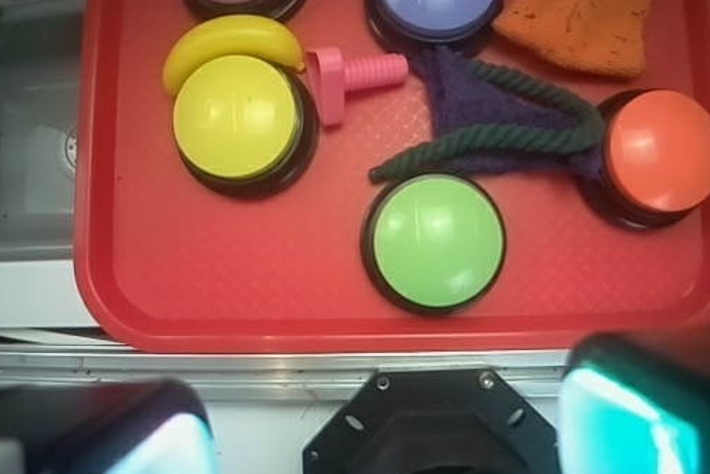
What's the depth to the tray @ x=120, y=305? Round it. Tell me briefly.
The tray @ x=120, y=305 appears at a camera distance of 30 centimetres.
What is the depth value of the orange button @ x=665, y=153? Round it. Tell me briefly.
The orange button @ x=665, y=153 sits 26 centimetres from the camera.
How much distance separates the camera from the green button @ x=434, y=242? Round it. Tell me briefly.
From the viewpoint of this photo, the green button @ x=434, y=242 is 26 centimetres away.
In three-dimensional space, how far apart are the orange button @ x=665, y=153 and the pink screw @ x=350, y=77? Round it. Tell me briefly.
The real-world distance between the orange button @ x=665, y=153 and the pink screw @ x=350, y=77 is approximately 19 centimetres.
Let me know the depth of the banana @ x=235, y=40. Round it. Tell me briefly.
The banana @ x=235, y=40 appears at a camera distance of 27 centimetres.
